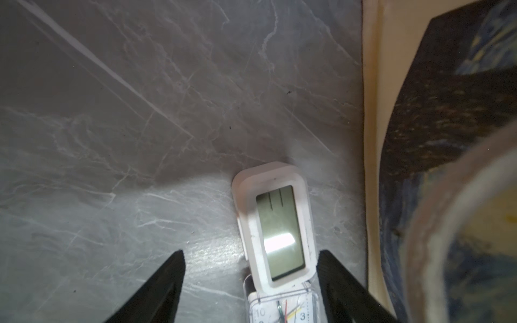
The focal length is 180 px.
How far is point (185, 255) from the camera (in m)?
0.149
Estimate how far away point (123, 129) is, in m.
0.130
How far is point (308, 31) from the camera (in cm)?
15.0
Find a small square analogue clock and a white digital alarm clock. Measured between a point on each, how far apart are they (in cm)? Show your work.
Small square analogue clock: at (282, 310), depth ~ 14.7 cm
White digital alarm clock: at (279, 229), depth ~ 13.1 cm
Gap in the image plane ~ 6.8 cm
Depth gap = 14.7 - 13.1 = 1.6 cm
Total distance = sqrt(gap in the image plane**2 + depth gap**2) = sqrt(6.8**2 + 1.6**2) = 7.0 cm
